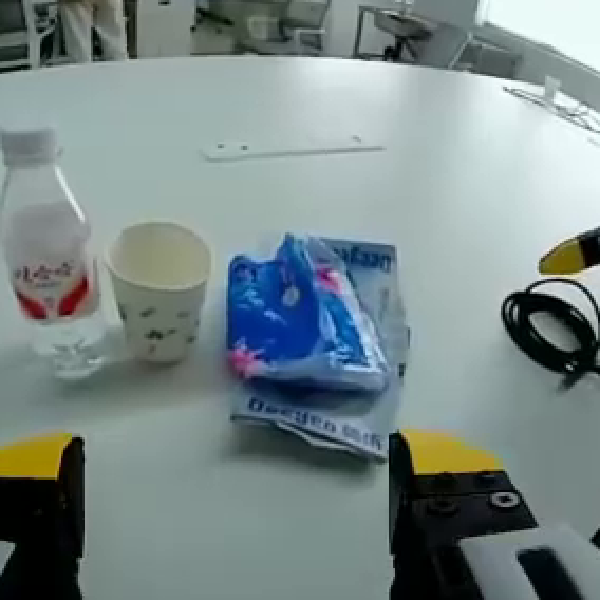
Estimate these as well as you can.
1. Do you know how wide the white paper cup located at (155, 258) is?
54 mm
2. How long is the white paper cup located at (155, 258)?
95 mm
